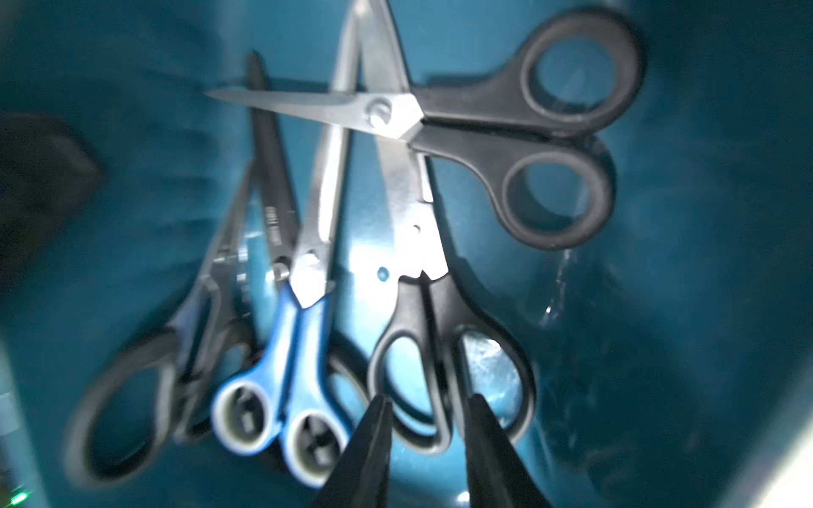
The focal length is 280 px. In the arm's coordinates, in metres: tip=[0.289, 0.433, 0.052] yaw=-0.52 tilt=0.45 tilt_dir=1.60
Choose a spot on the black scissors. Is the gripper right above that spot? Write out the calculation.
Black scissors: at (433, 119)
Spot straight below the gripper: (423, 384)
Offset right in the picture ≈ 0.003 m
Offset up in the picture ≈ 0.091 m
Picture right, in the arm's axes = (cos(yaw), sin(yaw)) = (cos(-0.52), sin(-0.52)) = (0.868, -0.497)
Picture up, in the arm's axes = (-sin(yaw), cos(yaw)) = (0.497, 0.868)
Move = offset right · picture right + offset up · picture up = 0.003 · (0.868, -0.497) + 0.091 · (0.497, 0.868) = (0.048, 0.077) m
New position = tip + move = (0.289, 0.433) + (0.048, 0.077) = (0.337, 0.510) m
Length of the move = √(0.048² + 0.077²) = 0.091 m
Lined up (within 0.02 m)? 0.091 ≥ 0.02, so no
